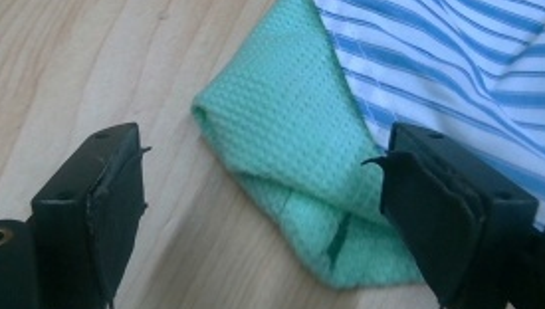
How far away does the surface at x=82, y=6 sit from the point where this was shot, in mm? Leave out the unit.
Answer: 152
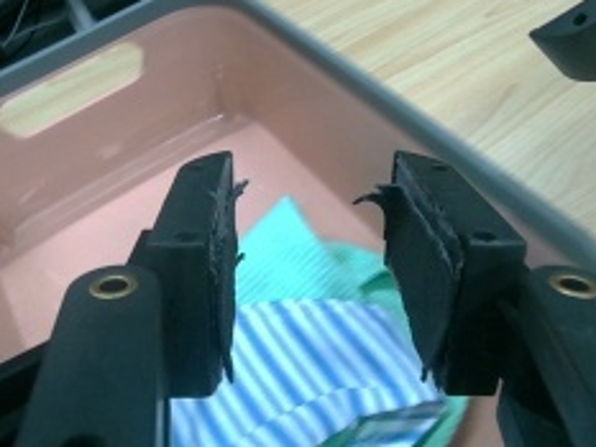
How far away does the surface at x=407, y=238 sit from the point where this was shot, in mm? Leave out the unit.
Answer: 99
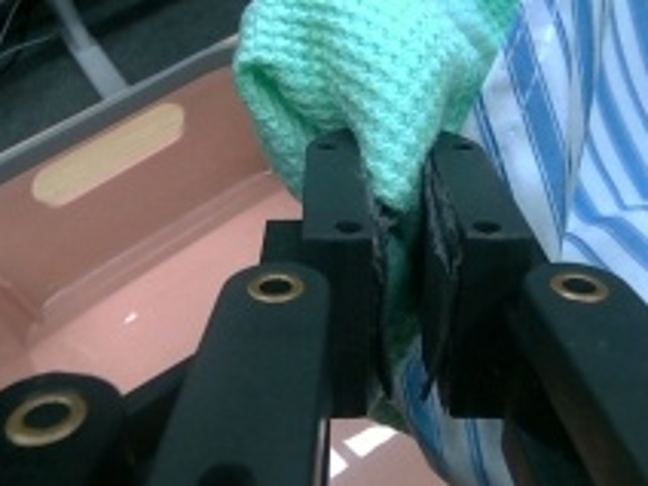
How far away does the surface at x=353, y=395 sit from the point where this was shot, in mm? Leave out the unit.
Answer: 89
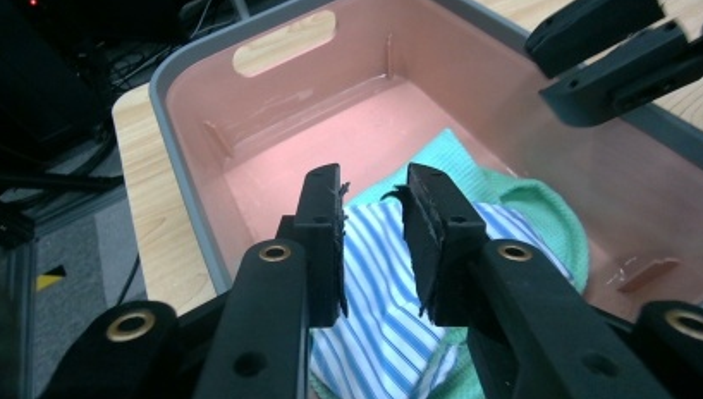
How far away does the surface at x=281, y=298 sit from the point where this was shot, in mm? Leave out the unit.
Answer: 62
